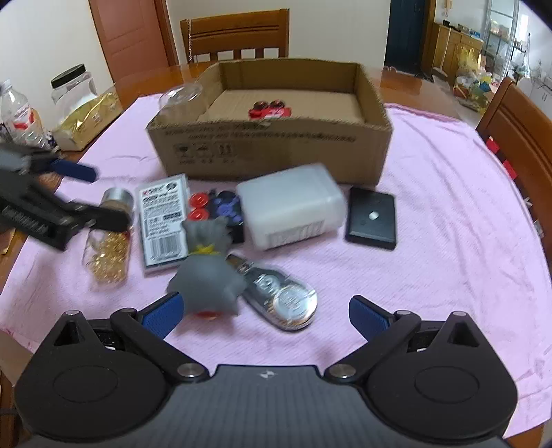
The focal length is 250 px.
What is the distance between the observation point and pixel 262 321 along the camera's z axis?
0.19 meters

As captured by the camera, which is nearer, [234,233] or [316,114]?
[234,233]

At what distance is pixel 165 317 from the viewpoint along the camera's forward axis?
0.354ft

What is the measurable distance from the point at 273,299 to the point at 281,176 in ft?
0.35

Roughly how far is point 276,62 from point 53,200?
1.307ft

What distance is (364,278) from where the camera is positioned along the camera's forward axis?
20.7 centimetres

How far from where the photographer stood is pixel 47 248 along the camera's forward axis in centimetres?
24.8

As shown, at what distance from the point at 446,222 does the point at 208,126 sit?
0.880 ft

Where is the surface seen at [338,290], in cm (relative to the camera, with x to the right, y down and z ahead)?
(6.0, 4.4, 20.4)

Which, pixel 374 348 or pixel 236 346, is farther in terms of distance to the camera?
pixel 236 346

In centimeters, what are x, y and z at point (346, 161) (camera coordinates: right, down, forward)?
(8.0, -7.5, 23.9)

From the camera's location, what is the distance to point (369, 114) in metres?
0.29

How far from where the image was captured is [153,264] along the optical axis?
0.713 feet

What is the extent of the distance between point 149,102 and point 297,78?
310mm

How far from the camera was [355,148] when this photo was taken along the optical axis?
8.80 inches

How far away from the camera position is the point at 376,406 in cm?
4.2

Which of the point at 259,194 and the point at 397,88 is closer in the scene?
the point at 259,194

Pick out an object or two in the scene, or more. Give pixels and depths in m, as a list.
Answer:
- gray pouch (207,275): 0.176 m
- black flat case (372,217): 0.235 m
- frosted plastic container (291,204): 0.208 m
- round silver tin (289,302): 0.191 m
- flat labelled pack (164,221): 0.226 m
- cardboard box (268,152): 0.246 m
